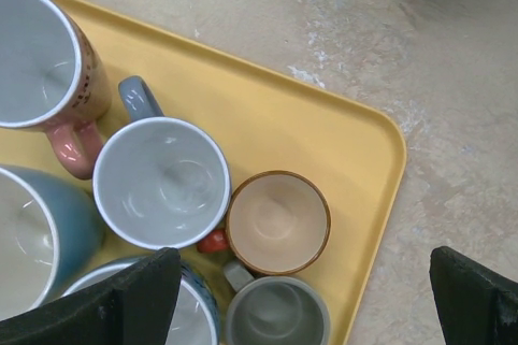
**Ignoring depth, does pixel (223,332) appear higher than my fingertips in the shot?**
no

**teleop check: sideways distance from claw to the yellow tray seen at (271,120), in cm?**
left 2.5 centimetres

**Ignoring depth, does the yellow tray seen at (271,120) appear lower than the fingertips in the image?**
no

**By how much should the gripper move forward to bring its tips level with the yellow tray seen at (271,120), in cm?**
16.3 centimetres

